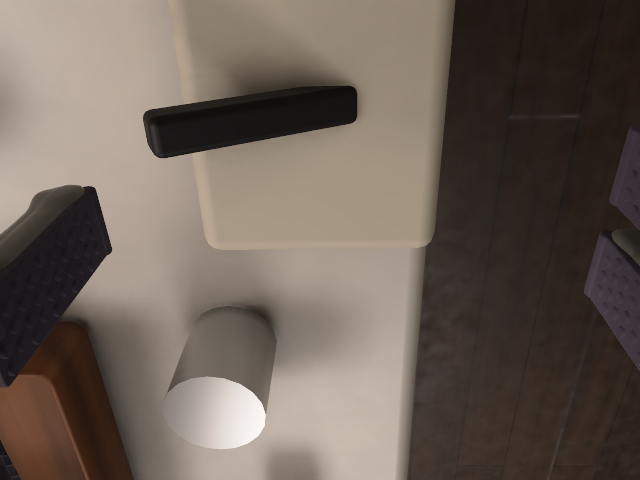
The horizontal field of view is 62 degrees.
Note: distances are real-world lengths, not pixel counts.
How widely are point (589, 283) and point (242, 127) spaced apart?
0.114 m

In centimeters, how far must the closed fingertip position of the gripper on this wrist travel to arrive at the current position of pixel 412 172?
8.7

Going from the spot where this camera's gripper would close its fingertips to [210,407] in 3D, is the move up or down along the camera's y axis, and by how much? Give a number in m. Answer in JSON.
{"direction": "down", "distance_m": 0.096}

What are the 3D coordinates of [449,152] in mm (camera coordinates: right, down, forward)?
(254, -171, 1051)

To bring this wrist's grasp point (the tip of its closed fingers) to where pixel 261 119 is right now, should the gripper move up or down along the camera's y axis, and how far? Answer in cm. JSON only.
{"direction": "up", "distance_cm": 3.5}

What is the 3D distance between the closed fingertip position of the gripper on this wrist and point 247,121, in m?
0.067

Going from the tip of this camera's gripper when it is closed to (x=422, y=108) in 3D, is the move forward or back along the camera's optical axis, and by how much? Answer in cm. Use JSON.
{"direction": "forward", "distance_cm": 6.6}

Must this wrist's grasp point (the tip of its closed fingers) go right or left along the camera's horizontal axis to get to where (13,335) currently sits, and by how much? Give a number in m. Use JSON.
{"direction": "left", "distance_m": 0.063}

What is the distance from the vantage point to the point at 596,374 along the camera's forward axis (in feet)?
4.354

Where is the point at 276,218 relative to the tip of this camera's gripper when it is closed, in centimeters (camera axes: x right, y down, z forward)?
(-2.5, -0.3, 9.1)

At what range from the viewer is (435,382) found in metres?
1.356

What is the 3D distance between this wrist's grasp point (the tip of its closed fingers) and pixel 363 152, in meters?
0.081

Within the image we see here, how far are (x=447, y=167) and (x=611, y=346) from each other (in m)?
0.634

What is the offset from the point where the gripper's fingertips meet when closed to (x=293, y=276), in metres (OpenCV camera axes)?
(-0.023, 0.027, 0.186)

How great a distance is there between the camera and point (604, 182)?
1073 millimetres

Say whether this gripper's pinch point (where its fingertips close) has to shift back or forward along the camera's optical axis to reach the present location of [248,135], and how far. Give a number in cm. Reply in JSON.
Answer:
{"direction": "forward", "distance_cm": 5.1}

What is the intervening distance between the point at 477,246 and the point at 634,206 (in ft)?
3.533

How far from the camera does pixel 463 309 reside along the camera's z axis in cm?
124.0

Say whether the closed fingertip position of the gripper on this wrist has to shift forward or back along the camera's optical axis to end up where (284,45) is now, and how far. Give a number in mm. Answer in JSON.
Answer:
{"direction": "forward", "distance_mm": 57}

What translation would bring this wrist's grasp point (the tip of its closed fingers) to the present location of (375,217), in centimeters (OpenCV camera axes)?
(1.6, -0.3, 8.9)
